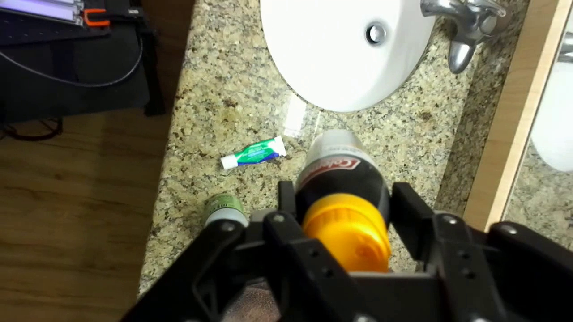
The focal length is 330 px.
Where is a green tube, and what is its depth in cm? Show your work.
Pixel: (255, 153)
Edges: (221, 162), (284, 145)
Size in pixels = sqrt((284 - 221)^2 + (162 - 145)^2) = 65 px
Physical size: about 11.6 cm
Distance = focal length * physical size / size in pixels = 330 * 11.6 / 65 = 58.9 cm
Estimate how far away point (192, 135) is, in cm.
57.3
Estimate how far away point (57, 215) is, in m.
1.299
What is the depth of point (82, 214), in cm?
132.1
